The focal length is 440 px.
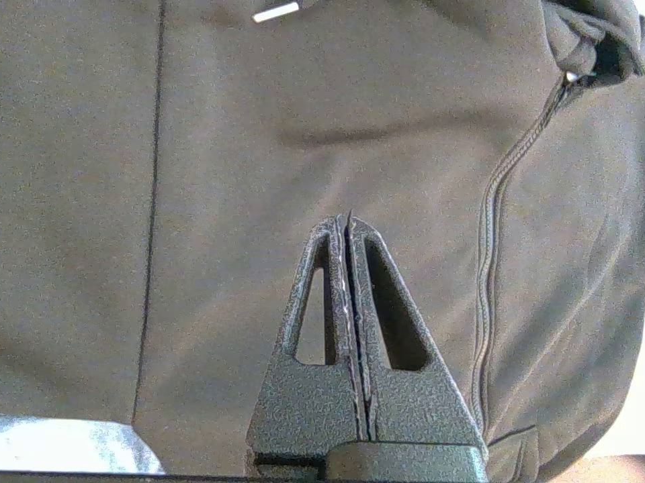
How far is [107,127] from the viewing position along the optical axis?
0.581 feet

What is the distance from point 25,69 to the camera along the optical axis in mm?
161

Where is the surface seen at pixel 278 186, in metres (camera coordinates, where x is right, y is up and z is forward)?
(-0.024, 0.030, 0.233)

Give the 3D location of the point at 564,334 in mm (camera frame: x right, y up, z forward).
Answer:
(221, -85, 401)

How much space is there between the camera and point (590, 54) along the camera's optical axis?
28.5 cm

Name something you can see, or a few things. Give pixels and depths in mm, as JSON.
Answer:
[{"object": "zipper", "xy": [490, 221], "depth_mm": 334}]

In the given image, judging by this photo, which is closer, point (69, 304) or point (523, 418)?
point (69, 304)

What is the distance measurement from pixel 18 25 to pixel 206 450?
0.212 meters

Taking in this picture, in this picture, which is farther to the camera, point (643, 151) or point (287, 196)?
point (643, 151)

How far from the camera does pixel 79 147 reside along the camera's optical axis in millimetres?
174

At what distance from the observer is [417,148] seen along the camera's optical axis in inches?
10.95

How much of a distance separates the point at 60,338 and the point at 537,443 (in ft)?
1.378

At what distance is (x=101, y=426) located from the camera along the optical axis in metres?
0.200

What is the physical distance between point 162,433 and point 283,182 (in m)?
0.143

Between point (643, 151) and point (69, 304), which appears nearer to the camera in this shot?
point (69, 304)

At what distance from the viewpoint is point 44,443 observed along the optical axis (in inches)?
7.36

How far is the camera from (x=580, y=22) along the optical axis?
27.3 centimetres

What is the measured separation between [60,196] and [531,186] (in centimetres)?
32.5
